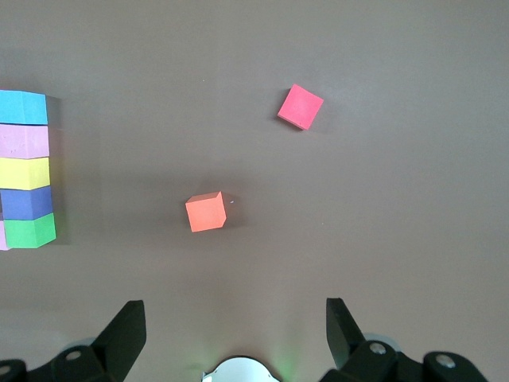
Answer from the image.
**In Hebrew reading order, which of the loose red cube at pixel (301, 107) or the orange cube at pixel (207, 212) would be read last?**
the orange cube

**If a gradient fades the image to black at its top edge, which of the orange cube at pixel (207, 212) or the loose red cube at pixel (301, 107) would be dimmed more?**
the loose red cube

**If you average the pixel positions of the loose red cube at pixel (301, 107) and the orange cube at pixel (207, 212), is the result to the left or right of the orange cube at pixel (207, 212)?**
right

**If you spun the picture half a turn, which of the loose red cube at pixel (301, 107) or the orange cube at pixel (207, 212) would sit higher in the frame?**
the orange cube

